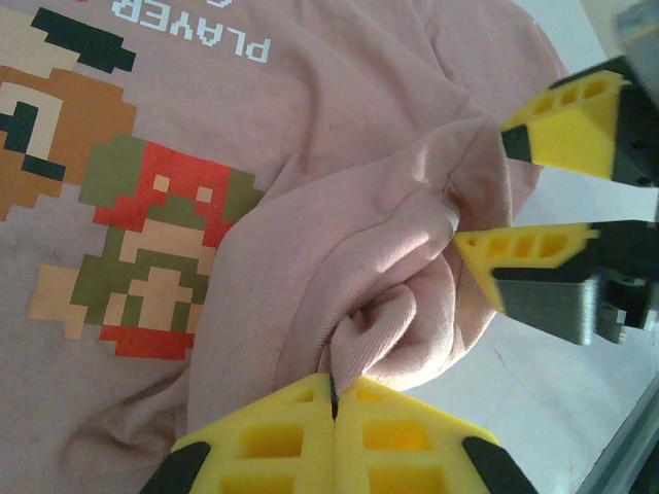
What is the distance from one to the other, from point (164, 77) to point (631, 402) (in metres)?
0.453

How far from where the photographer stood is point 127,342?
165mm

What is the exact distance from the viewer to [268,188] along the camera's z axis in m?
0.209

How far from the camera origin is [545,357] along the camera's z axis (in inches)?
12.65

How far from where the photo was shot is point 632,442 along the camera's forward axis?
1.143 feet

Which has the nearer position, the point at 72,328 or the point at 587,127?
the point at 72,328

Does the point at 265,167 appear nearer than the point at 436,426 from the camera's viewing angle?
No

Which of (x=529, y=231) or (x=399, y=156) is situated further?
(x=399, y=156)

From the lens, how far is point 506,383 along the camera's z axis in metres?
0.292

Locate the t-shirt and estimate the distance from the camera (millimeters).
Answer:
(340, 257), 131 millimeters

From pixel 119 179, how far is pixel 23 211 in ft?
0.123

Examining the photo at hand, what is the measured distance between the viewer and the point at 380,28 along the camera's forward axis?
272mm

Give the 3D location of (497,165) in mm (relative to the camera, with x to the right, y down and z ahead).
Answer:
(87, -42, 209)

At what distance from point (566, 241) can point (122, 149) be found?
7.35 inches

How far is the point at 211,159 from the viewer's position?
199 mm

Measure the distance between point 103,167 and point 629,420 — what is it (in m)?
0.448

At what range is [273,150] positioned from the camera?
0.215 metres

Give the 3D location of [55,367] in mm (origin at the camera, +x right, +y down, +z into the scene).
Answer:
(-104, 46, 151)
